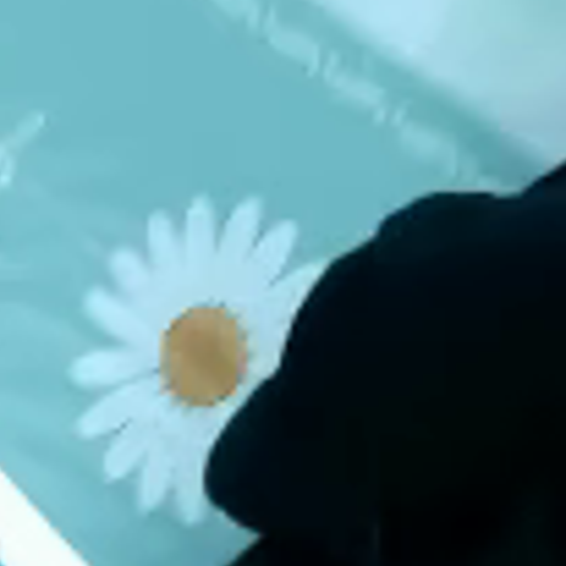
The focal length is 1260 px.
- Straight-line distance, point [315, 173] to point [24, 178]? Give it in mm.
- 141 millimeters
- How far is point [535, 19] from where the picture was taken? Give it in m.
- 0.423 meters
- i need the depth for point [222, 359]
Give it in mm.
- 466 millimeters
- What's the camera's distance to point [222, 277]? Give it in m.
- 0.472 meters
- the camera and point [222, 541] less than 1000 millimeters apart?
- yes
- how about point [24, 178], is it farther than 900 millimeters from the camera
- no
